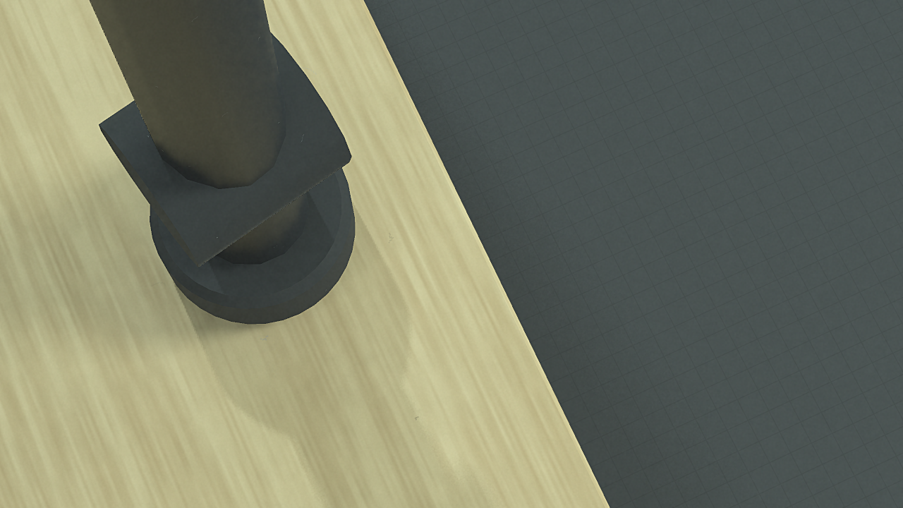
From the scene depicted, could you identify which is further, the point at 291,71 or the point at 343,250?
the point at 343,250

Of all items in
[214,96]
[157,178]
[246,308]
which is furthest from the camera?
[246,308]

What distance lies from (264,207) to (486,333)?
0.492ft

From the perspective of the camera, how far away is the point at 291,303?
31.22 inches

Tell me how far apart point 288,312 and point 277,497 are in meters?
0.078

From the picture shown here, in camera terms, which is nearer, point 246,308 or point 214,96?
point 214,96

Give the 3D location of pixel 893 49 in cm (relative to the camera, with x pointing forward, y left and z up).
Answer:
(174.9, -41.1, 19.0)

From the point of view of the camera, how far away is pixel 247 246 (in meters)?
0.762

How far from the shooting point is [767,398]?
1.659 metres

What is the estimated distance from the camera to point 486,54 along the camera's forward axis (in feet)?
5.743

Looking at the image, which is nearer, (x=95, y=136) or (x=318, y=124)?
(x=318, y=124)

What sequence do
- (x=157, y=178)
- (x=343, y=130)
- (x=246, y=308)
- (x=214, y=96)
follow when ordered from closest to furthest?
(x=214, y=96)
(x=157, y=178)
(x=246, y=308)
(x=343, y=130)

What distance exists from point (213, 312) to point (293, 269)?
0.146 feet

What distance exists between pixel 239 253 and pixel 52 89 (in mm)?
140

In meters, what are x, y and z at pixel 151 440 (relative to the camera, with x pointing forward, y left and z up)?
(0.802, 0.128, -0.080)

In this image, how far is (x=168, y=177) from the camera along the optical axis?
679mm

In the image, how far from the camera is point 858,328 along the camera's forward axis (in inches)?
65.99

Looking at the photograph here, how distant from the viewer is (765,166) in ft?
5.638

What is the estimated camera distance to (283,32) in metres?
0.854

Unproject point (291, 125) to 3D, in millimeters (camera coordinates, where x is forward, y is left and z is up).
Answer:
(689, 59, 47)

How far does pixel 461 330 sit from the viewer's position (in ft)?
2.673

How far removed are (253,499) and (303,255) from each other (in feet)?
0.348

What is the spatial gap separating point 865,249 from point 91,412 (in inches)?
40.84
